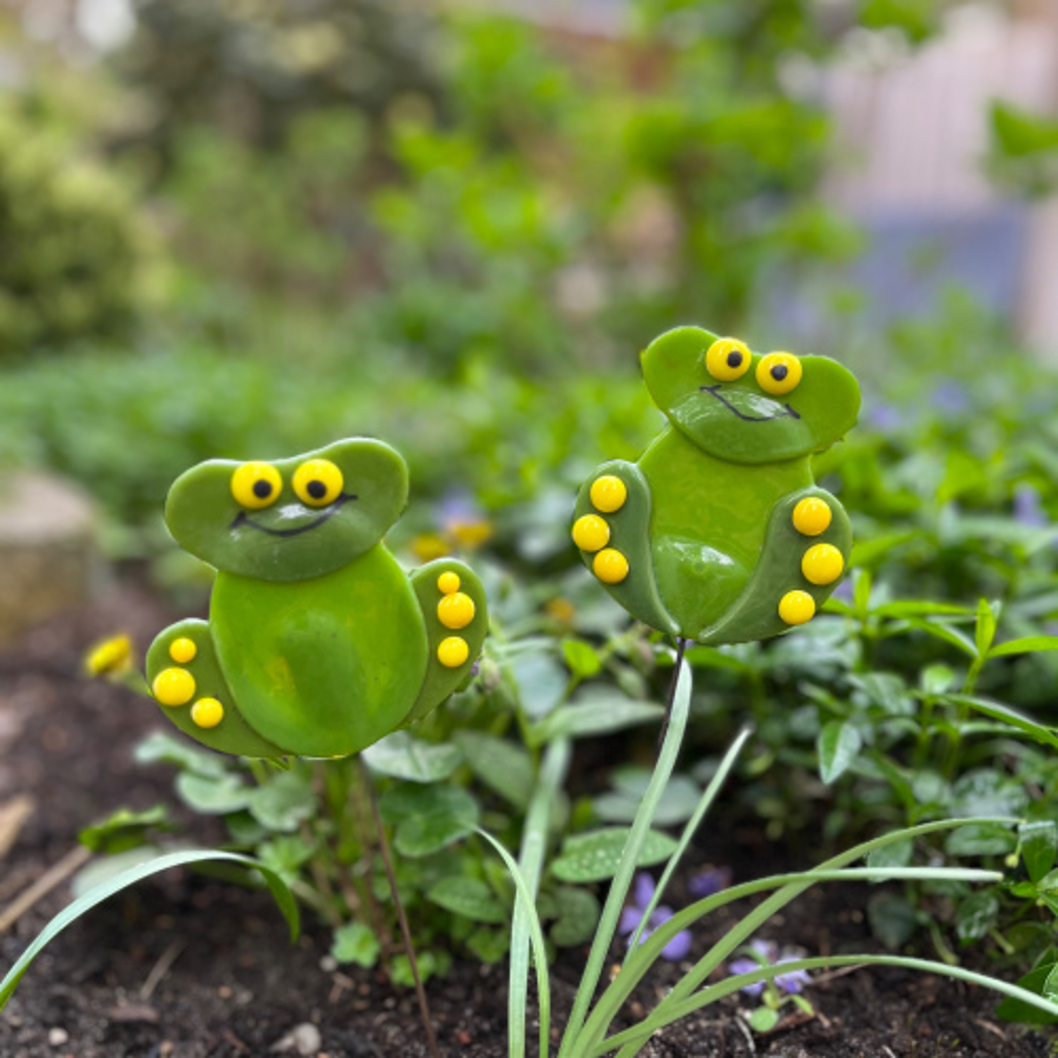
Operator: Would you mind estimating how wide the green glass frog ornament at x=312, y=608 is in metres?
Robot: 0.091 m
Operator: Before I go further, how long is the purple flower at x=654, y=919 in metres?
Robot: 0.031 m
Operator: how long the green leaf at x=606, y=853 is in metres?
Robot: 0.040 m
Operator: The green glass frog ornament at x=312, y=608 or the green leaf at x=606, y=853, farther from camera?
Robot: The green leaf
